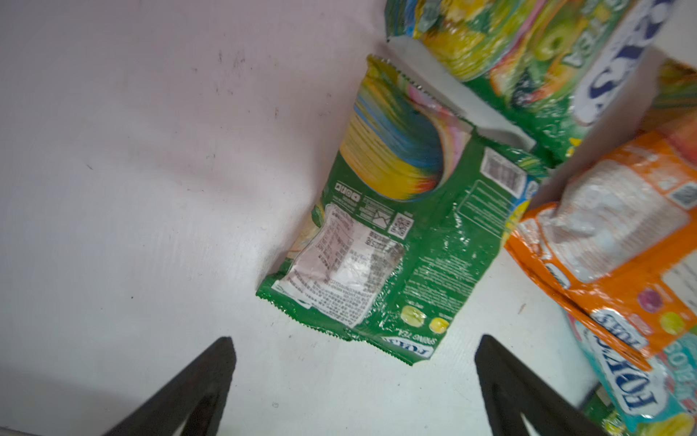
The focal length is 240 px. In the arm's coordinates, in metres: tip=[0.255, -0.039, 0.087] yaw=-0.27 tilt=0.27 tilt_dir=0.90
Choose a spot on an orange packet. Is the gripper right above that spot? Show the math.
Orange packet: at (606, 247)
Where the gripper would land: (339, 289)
Gap right in the picture ≈ 0.166 m
Gap up in the picture ≈ 0.017 m
Picture right, in the arm's axes = (cos(yaw), sin(yaw)) = (cos(-0.27), sin(-0.27)) = (0.964, -0.267)
Picture up, in the arm's axes = (-sin(yaw), cos(yaw)) = (0.267, 0.964)
Move = gap right · picture right + gap up · picture up = 0.166 · (0.964, -0.267) + 0.017 · (0.267, 0.964) = (0.165, -0.028) m
Target = tip + move = (0.255, -0.039) + (0.165, -0.028) = (0.420, -0.067) m
Length of the move = √(0.165² + (-0.028)²) = 0.167 m
Lined up (within 0.02 m)? 0.167 ≥ 0.02, so no
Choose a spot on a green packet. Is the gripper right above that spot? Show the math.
Green packet: at (427, 193)
Where the gripper would land: (339, 289)
Gap right in the picture ≈ 0.048 m
Gap up in the picture ≈ 0.051 m
Picture right, in the arm's axes = (cos(yaw), sin(yaw)) = (cos(-0.27), sin(-0.27)) = (0.964, -0.267)
Picture up, in the arm's axes = (-sin(yaw), cos(yaw)) = (0.267, 0.964)
Move = gap right · picture right + gap up · picture up = 0.048 · (0.964, -0.267) + 0.051 · (0.267, 0.964) = (0.060, 0.036) m
Target = tip + move = (0.255, -0.039) + (0.060, 0.036) = (0.315, -0.003) m
Length of the move = √(0.060² + 0.036²) = 0.070 m
Lined up (within 0.02 m)? 0.070 ≥ 0.02, so no
